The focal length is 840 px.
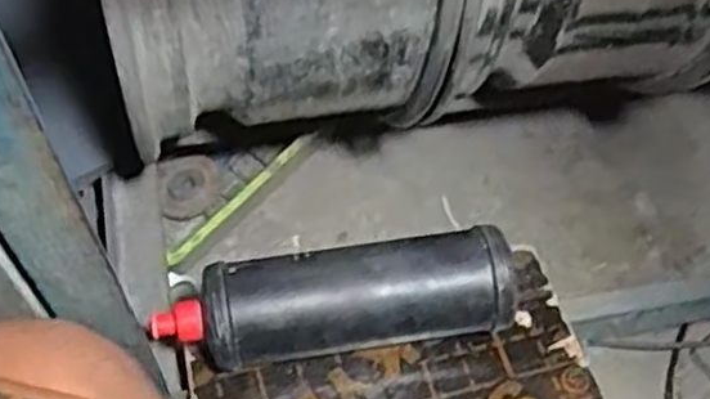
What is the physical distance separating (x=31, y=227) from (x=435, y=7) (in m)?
0.31

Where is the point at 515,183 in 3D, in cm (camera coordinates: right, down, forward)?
(17.8, -1.6, 96.1)

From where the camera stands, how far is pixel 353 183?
96.1 cm

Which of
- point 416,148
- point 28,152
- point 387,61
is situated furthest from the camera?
point 416,148

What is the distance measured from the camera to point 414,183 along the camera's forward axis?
38.19 inches

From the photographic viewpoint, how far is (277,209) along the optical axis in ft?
3.07

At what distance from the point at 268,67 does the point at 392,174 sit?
15.18 inches

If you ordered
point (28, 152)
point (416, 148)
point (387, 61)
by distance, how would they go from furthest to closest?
point (416, 148), point (387, 61), point (28, 152)

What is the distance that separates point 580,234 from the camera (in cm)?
93.6

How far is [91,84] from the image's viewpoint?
2.727 feet

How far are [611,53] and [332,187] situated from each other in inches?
14.05

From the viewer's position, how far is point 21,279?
18.45 inches

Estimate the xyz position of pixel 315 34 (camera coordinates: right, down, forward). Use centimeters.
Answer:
(-2.7, -11.0, 58.8)

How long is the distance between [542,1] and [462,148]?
0.35 meters

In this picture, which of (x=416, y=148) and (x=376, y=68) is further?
(x=416, y=148)

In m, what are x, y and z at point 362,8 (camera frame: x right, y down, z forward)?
(0.004, -0.125, 0.584)

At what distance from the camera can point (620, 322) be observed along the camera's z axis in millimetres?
721

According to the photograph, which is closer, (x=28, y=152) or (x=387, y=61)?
(x=28, y=152)

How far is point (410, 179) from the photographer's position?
3.185ft

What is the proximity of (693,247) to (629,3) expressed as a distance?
1.125 feet

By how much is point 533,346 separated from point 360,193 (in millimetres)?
341

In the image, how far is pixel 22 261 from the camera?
0.46 meters
